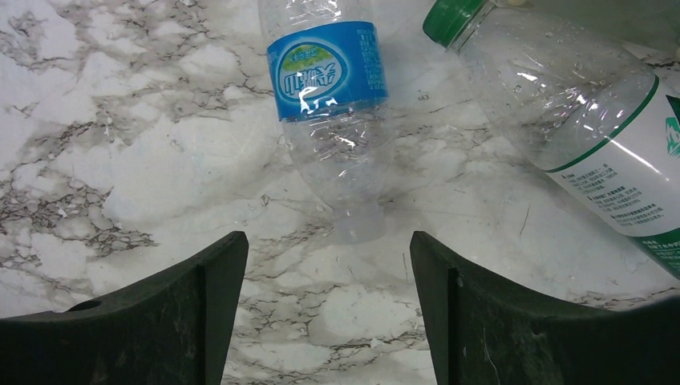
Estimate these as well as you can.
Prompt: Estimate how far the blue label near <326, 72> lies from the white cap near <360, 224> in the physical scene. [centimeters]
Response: 9.8 cm

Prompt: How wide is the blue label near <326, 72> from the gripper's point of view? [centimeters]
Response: 5.8 cm

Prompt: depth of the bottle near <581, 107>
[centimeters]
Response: 15.5 cm

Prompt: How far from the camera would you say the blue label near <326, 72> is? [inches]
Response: 6.8 in

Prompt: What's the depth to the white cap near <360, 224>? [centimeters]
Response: 22.6 cm

